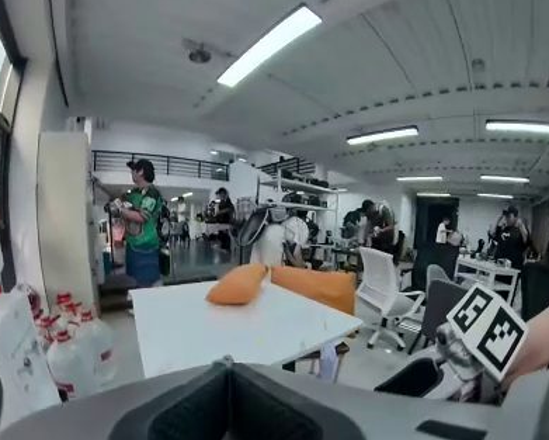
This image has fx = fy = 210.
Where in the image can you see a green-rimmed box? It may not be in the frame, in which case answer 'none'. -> none
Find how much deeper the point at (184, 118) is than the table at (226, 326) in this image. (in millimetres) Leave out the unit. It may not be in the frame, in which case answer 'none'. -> 2608
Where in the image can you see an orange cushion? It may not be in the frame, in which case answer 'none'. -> (239, 287)
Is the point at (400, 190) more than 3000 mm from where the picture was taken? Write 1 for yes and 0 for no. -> 1
